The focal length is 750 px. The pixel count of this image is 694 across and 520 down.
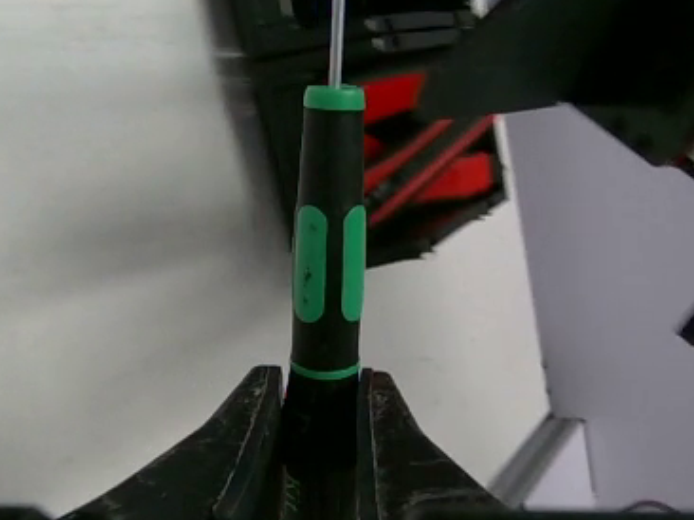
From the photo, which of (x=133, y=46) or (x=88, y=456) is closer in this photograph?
(x=88, y=456)

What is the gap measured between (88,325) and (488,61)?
216mm

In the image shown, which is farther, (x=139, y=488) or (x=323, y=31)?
(x=323, y=31)

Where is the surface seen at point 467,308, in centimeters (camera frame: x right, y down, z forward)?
(10.3, 4.2, 64.0)

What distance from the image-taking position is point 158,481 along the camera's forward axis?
88 mm

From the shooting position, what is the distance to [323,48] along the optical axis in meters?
0.392

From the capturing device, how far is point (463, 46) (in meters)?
0.184

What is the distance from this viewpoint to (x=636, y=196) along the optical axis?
0.758 metres

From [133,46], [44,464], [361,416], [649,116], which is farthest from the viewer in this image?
[133,46]

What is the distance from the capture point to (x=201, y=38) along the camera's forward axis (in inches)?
15.73

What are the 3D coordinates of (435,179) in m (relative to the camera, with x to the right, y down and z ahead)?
(0.055, -0.050, 0.469)

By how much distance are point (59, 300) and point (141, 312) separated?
0.043m

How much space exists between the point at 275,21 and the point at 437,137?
123 millimetres

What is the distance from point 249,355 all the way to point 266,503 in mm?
314

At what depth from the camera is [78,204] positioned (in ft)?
1.077

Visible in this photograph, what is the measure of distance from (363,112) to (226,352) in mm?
286

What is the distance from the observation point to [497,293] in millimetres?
694

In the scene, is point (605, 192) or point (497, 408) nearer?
point (497, 408)

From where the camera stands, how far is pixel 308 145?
127 mm

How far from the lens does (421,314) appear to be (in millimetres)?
575

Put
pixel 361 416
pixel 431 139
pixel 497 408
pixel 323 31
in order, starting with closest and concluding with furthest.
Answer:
1. pixel 361 416
2. pixel 323 31
3. pixel 431 139
4. pixel 497 408

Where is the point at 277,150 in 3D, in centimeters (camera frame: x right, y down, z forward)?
(-3.8, -5.9, 41.2)

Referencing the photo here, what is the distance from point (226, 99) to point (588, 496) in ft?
2.206
